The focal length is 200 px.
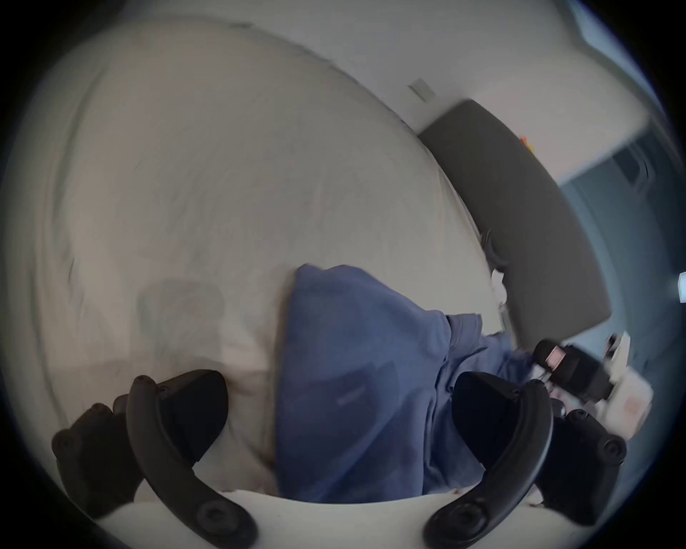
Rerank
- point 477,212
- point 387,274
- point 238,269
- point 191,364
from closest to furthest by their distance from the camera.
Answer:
point 191,364
point 238,269
point 387,274
point 477,212

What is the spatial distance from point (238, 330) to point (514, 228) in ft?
3.370

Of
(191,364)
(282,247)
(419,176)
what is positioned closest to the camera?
(191,364)

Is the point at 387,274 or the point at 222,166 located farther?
the point at 387,274

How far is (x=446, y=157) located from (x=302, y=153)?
1186 mm

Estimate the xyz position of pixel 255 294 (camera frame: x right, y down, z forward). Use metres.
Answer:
(-0.048, 0.011, 0.104)

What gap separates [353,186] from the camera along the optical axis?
8.53 inches

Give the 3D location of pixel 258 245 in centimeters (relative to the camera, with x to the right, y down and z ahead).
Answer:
(-5.2, -1.8, 11.6)

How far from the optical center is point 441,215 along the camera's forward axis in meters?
0.432

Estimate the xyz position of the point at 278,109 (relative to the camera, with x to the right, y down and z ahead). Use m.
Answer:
(-0.079, -0.203, 0.187)

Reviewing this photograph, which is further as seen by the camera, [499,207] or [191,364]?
[499,207]

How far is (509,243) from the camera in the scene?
0.695 metres

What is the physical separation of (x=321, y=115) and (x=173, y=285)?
1.020ft

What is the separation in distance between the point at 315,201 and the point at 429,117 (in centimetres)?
149.5

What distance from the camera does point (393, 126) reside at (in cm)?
62.1

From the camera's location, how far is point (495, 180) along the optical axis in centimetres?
74.6

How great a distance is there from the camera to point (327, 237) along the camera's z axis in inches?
6.20

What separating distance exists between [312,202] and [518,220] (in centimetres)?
96.5

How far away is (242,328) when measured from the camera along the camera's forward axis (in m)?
0.092

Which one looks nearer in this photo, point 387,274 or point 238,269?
point 238,269

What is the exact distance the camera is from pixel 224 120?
128 mm

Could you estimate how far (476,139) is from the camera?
32.15 inches

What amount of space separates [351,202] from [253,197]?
0.344 ft
